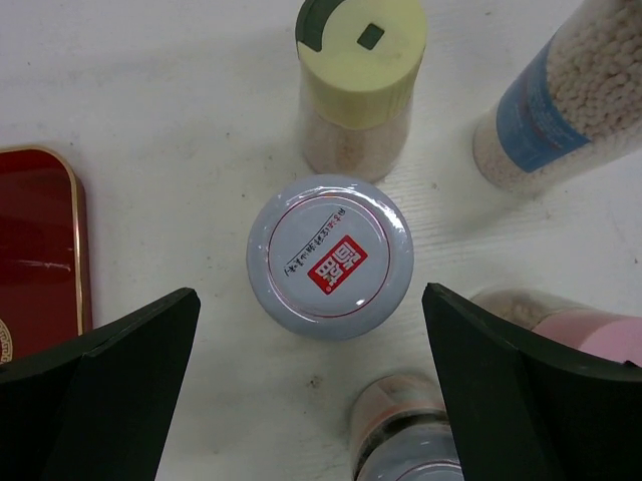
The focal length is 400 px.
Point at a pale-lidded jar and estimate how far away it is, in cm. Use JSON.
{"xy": [330, 256], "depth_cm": 14.3}
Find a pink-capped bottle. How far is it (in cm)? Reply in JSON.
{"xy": [587, 332], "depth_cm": 12.8}
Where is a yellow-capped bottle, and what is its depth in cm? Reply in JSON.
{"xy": [361, 81], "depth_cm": 13.7}
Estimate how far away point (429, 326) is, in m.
0.142
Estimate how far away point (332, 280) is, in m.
0.142
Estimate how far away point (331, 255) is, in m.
0.143
